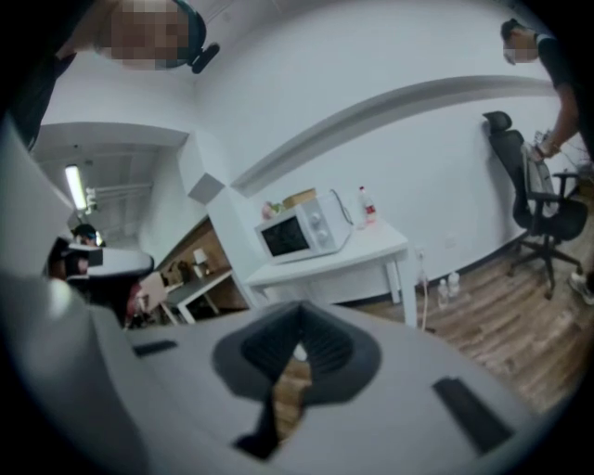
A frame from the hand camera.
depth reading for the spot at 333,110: 684 mm
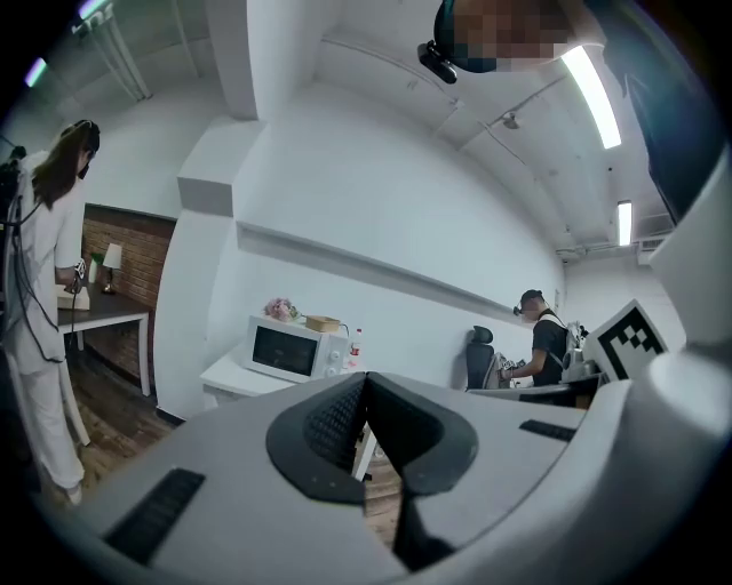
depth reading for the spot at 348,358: 1146 mm
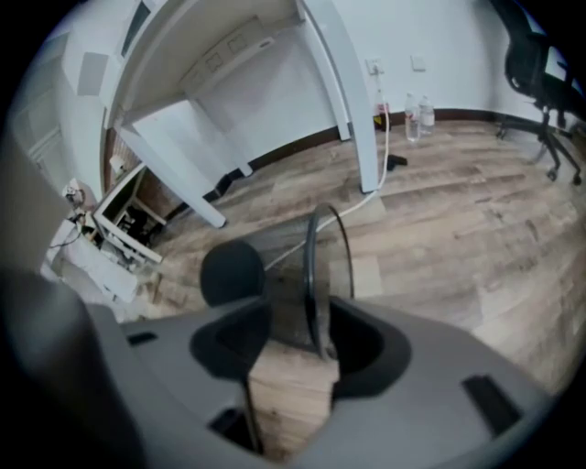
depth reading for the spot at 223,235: 637 mm
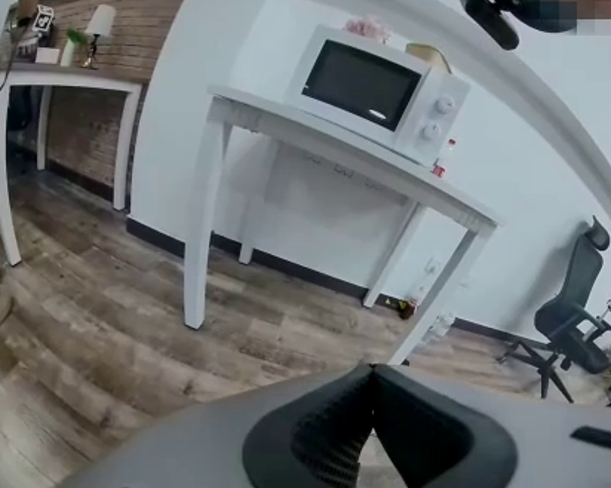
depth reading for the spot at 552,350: 753 mm
